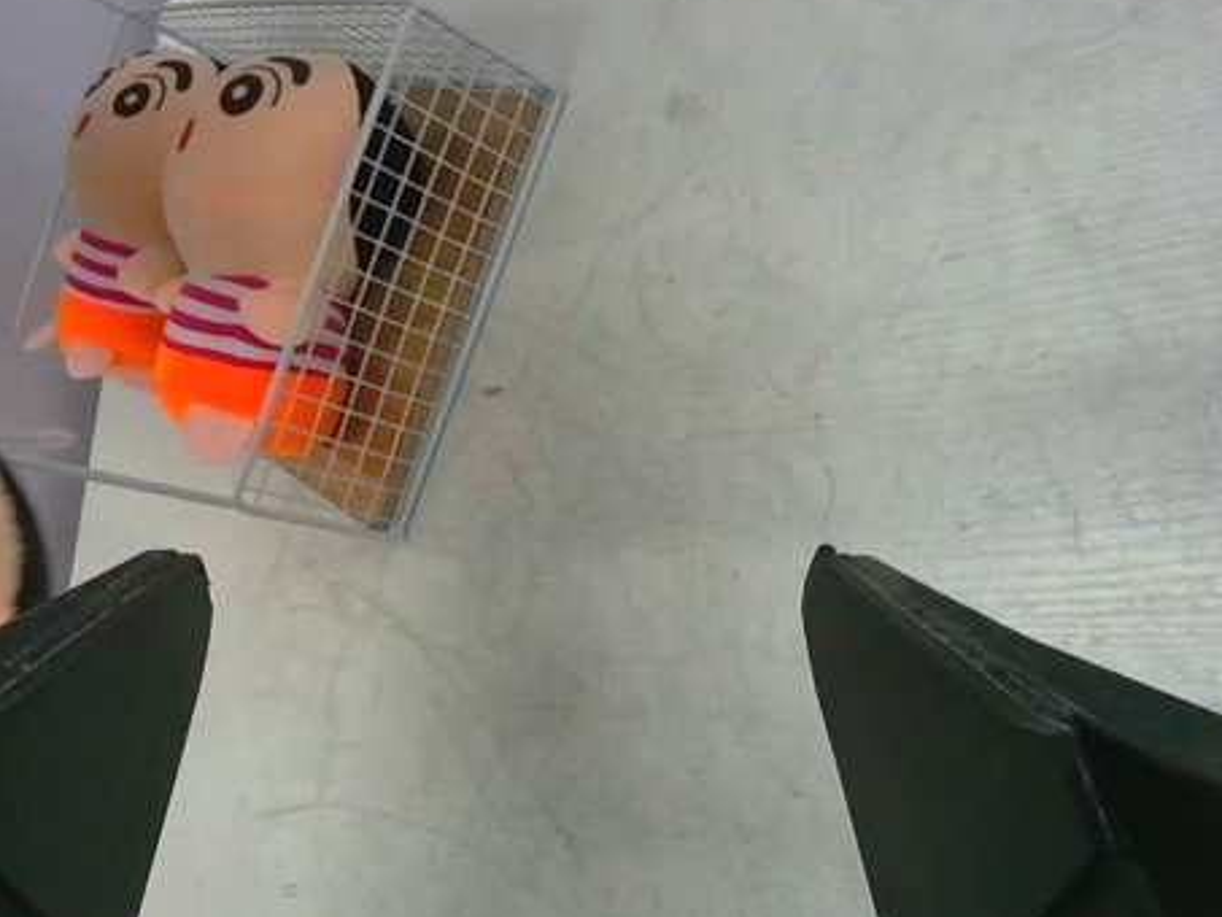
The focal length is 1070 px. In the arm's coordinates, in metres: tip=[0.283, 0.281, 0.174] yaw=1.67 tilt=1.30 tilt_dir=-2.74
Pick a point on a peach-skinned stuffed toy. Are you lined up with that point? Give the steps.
Peach-skinned stuffed toy: at (109, 327)
Where the gripper would land if it went straight down: (1011, 648)
Offset right in the image ≈ -0.389 m
Offset up in the image ≈ 0.181 m
Image right, in the arm's axes = (cos(yaw), sin(yaw)) = (cos(1.67), sin(1.67)) = (-0.099, 0.995)
Image up, in the arm's axes = (-sin(yaw), cos(yaw)) = (-0.995, -0.099)
Move = offset right · image right + offset up · image up = -0.389 · (-0.099, 0.995) + 0.181 · (-0.995, -0.099) = (-0.142, -0.405) m
New position = tip + move = (0.283, 0.281) + (-0.142, -0.405) = (0.141, -0.124) m
Distance to move = √((-0.142)² + (-0.405)²) = 0.429 m
Lined up (within 0.02 m)? 0.429 ≥ 0.02, so no
